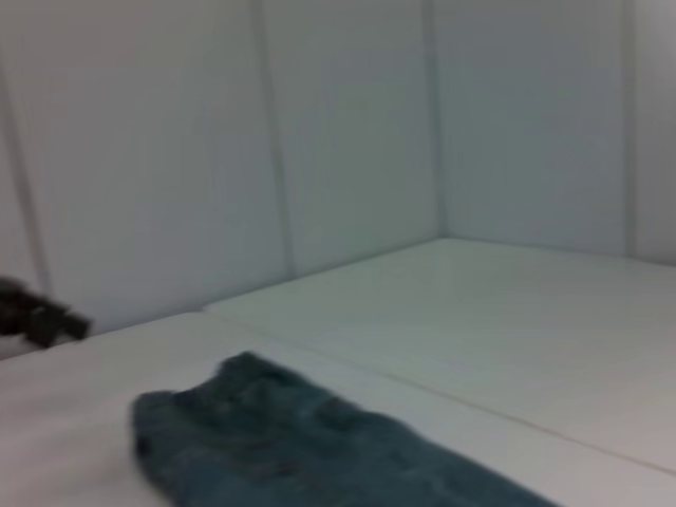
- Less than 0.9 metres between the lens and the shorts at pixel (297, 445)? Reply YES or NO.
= YES
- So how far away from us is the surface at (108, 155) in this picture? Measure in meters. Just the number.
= 0.891
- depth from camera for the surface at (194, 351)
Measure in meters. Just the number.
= 0.791
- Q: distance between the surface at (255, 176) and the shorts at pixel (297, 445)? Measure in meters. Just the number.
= 0.602
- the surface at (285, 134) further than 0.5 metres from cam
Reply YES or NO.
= YES
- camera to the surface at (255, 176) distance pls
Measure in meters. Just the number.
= 1.045
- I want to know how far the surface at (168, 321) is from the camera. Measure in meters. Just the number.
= 0.927
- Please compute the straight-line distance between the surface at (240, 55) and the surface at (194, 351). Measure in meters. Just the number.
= 0.481
